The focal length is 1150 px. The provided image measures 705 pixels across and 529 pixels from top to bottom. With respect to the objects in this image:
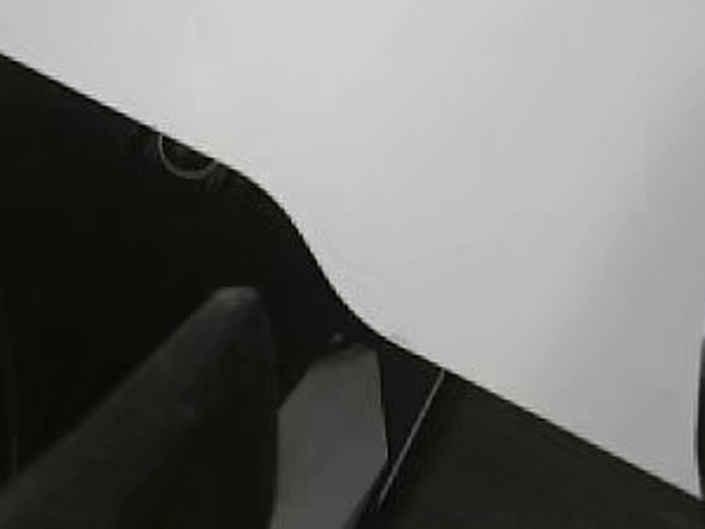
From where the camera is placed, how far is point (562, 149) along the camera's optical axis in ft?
1.047

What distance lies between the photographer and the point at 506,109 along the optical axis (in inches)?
12.57

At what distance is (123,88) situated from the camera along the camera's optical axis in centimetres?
33.7

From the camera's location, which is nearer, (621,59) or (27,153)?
(621,59)

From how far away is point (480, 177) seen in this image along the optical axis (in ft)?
1.066

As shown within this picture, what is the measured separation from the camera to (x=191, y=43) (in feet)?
1.083

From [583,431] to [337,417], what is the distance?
0.486m

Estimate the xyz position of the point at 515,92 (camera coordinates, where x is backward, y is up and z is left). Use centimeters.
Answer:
(-31.8, 4.8, -4.5)

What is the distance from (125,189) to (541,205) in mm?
552

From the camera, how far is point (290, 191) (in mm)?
335

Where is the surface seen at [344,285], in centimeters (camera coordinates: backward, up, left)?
(-33.9, -0.6, 0.2)

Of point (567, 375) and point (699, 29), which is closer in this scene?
point (699, 29)

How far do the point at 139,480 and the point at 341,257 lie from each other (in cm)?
25.1

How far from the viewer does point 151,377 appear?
0.102 m

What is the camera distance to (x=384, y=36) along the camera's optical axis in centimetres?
32.0

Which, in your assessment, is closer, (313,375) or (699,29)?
(699,29)

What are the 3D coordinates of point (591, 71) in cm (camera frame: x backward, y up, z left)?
(-31.3, 5.3, -6.6)

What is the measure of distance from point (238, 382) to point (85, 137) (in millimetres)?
784

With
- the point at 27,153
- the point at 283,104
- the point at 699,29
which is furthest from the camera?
the point at 27,153

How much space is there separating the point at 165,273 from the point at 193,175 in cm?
12.9

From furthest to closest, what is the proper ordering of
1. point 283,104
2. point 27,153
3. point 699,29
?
point 27,153
point 283,104
point 699,29

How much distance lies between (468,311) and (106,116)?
60.6 centimetres

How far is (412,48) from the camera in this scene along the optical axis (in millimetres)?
320
